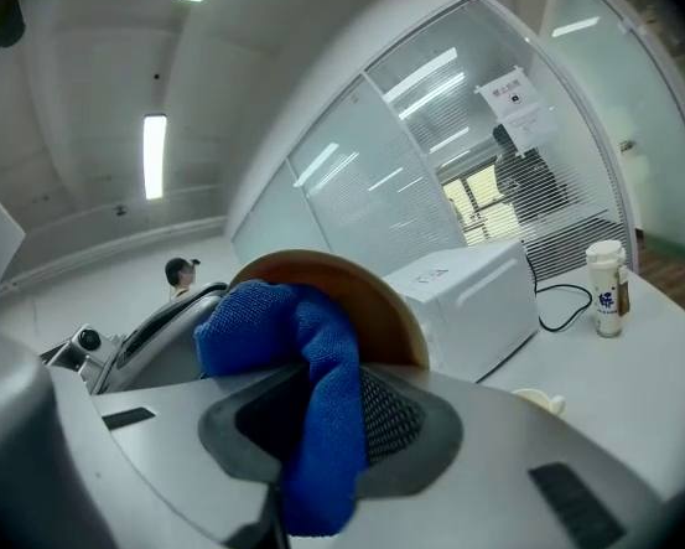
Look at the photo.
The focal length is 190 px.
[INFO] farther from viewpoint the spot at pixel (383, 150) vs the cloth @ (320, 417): spot at pixel (383, 150)
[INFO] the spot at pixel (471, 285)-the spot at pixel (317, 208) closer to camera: spot at pixel (471, 285)
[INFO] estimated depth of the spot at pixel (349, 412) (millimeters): 84
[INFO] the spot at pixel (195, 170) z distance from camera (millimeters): 1952
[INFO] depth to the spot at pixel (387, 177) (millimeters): 1207
